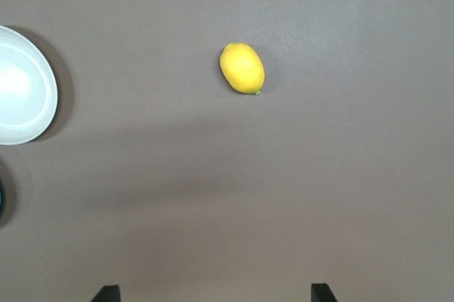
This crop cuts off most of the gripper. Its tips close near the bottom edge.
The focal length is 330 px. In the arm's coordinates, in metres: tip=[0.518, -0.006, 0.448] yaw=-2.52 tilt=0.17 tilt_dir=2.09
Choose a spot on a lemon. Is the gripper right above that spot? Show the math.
Lemon: pixel (242, 69)
Where the gripper would land: (233, 134)
Gap right in the picture ~ 0.016 m
Gap up in the picture ~ 0.115 m
Picture right, in the arm's axes = (cos(yaw), sin(yaw)) = (cos(-2.52), sin(-2.52)) = (-0.813, -0.582)
Picture up, in the arm's axes = (-sin(yaw), cos(yaw)) = (0.582, -0.813)
Move = gap right * picture right + gap up * picture up = 0.016 * (-0.813, -0.582) + 0.115 * (0.582, -0.813) = (0.054, -0.103) m
Target = tip + move = (0.518, -0.006) + (0.054, -0.103) = (0.572, -0.109) m
Length of the move = sqrt(0.054**2 + (-0.103)**2) = 0.116 m
Lined up (within 0.02 m)? 0.116 >= 0.02, so no
